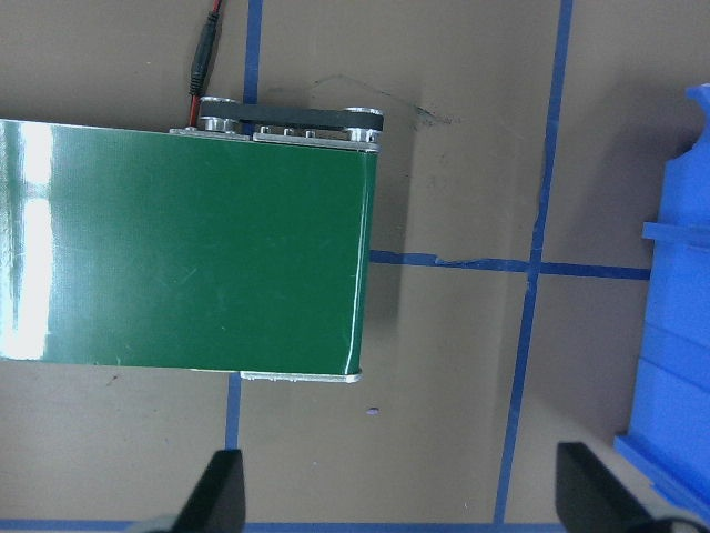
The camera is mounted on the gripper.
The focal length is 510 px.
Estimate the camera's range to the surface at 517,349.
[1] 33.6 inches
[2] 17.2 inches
[2] 17.2 inches

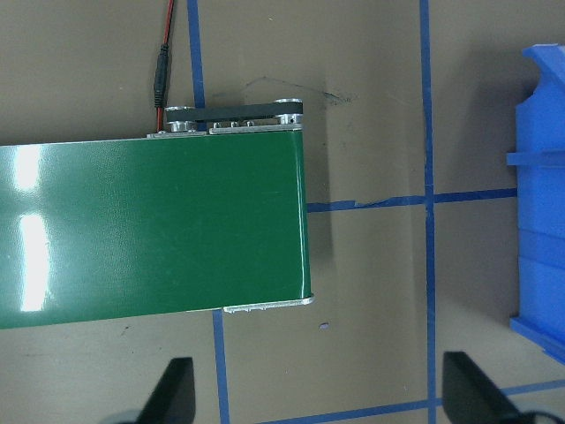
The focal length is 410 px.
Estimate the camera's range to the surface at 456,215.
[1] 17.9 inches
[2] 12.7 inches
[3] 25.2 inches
[1] 17.9 inches

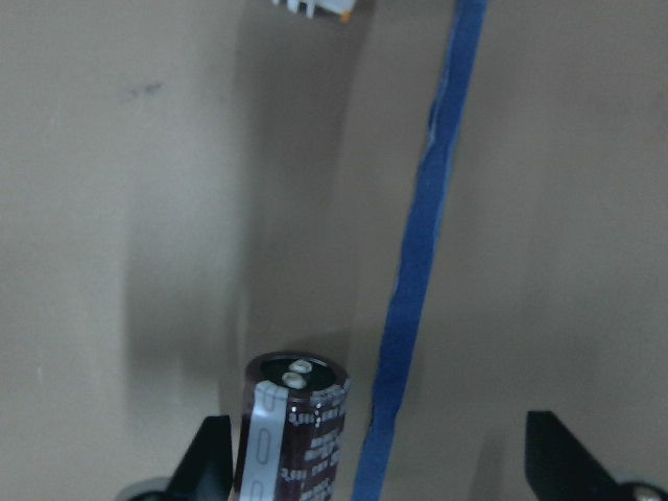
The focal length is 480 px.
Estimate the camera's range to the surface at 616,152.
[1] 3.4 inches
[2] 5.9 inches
[2] 5.9 inches

